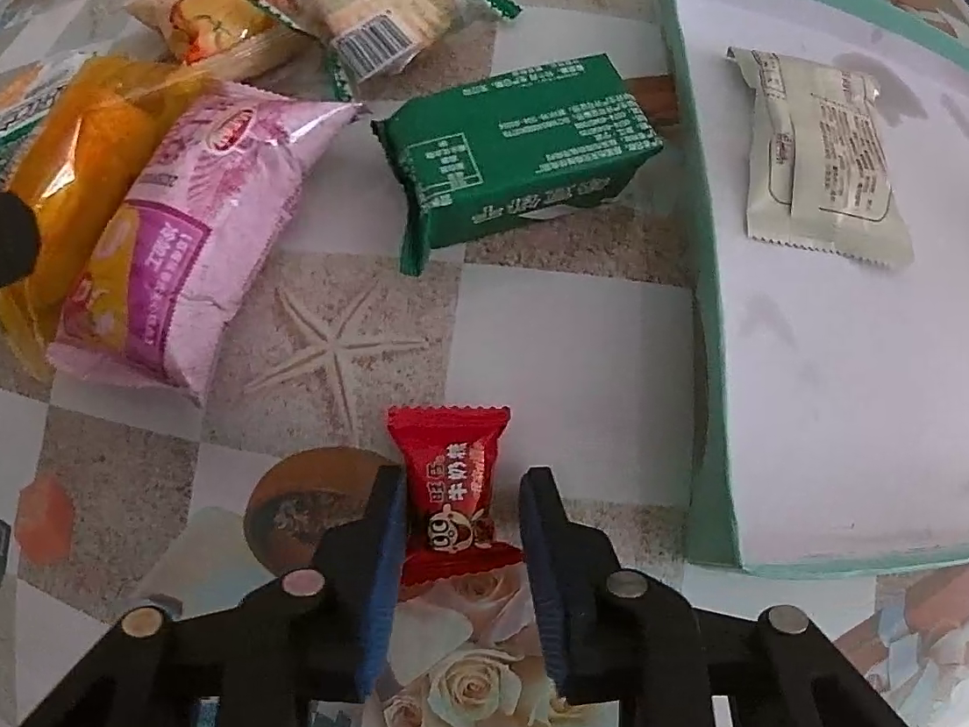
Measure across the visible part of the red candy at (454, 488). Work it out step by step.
Physical span ≈ 3.9 cm
Opposite edges: (448, 408), (461, 574)
Apparent span = sqrt((461 - 448)^2 + (574 - 408)^2) = 167 px
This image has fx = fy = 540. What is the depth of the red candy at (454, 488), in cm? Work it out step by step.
Distance = focal length * physical span / apparent span = 540 * 3.9 / 167 = 12.6 cm
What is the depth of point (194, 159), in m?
0.123
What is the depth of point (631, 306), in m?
0.144
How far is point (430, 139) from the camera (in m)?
0.135
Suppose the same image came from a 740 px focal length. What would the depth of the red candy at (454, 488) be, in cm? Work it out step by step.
Distance = focal length * physical span / apparent span = 740 * 3.9 / 167 = 17.3 cm
